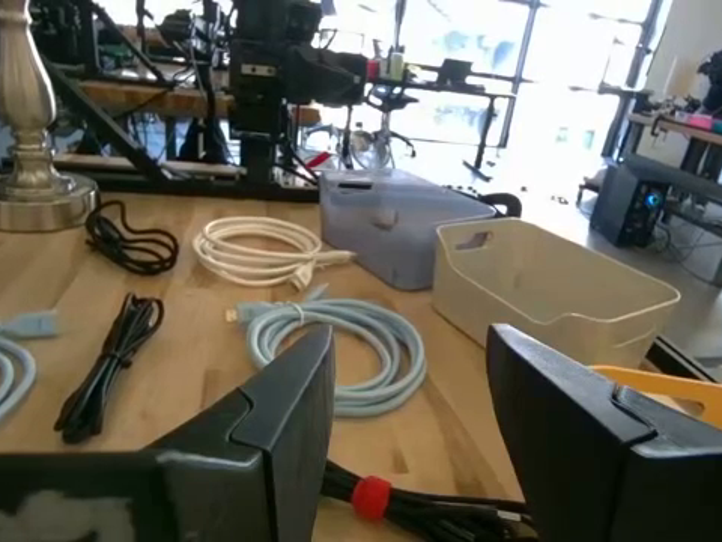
How far away does point x=289, y=313 sit from the point where this was shot? In m, please.

0.42 m

How far away does point x=390, y=182 sit from the point where this was shot? In m, please.

0.66 m

How far away does point x=712, y=115 sit from the point where this was shot? In m, please.

3.24 m

How far away does point x=655, y=88 sit from the point where this was shot? In m, please.

3.71 m

How far away does point x=414, y=423 sit from the point where this was shot? In m, please.

0.34 m

How far away does point x=712, y=101 sit from the point where this was shot? In m, please.

3.28 m

how far between point x=417, y=26 and point x=414, y=423
In m, please.

4.61 m

